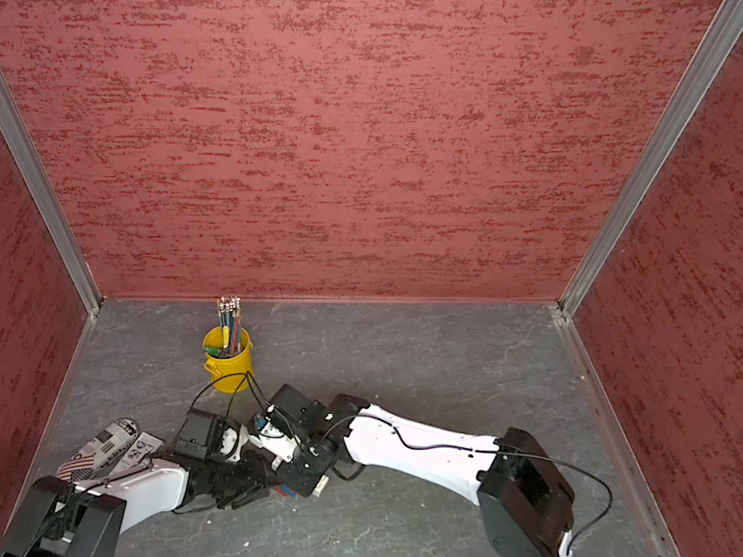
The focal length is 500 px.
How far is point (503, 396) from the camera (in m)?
1.071
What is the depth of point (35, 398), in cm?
102.0
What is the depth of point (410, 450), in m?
0.564
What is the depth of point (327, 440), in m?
0.634
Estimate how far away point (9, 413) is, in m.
0.934
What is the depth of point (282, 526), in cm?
88.6
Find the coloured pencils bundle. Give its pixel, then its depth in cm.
(231, 317), 97.7 cm
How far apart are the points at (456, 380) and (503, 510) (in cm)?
63.4
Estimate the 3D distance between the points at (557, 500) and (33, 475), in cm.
94.8
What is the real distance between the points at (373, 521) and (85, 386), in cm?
66.8
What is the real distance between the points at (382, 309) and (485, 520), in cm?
75.9
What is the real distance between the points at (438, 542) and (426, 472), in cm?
37.6
